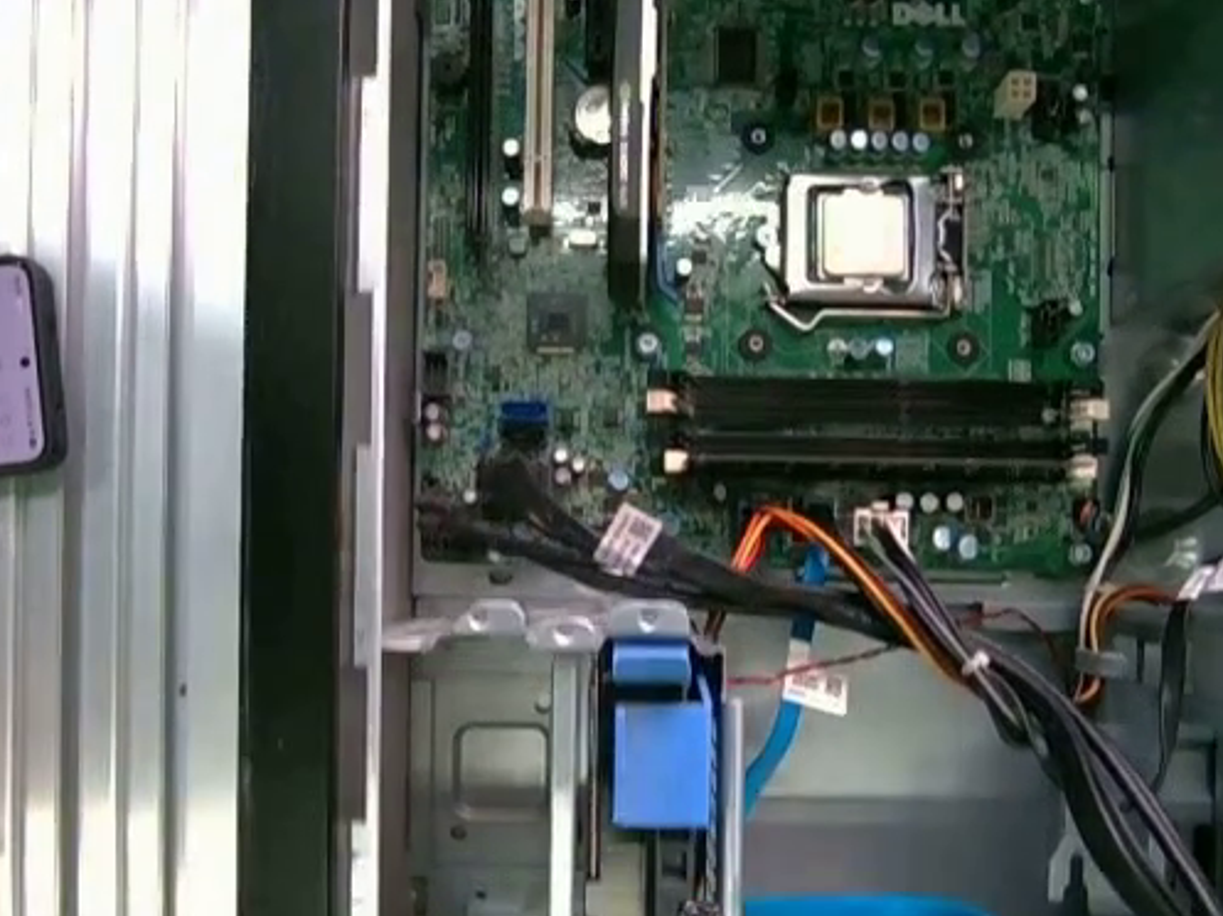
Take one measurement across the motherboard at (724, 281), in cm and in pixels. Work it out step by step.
Real size ≈ 24.3 cm
Edges: (424, 281), (1101, 281)
Apparent size = 1101 − 424 = 677 px
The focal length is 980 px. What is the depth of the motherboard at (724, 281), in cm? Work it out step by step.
Depth = focal length × real size / apparent size = 980 × 24.3 / 677 = 35.2 cm
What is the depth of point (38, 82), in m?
0.365
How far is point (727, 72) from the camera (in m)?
0.349
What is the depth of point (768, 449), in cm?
33.7
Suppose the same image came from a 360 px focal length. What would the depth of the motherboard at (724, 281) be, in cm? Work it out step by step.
Depth = focal length × real size / apparent size = 360 × 24.3 / 677 = 12.9 cm
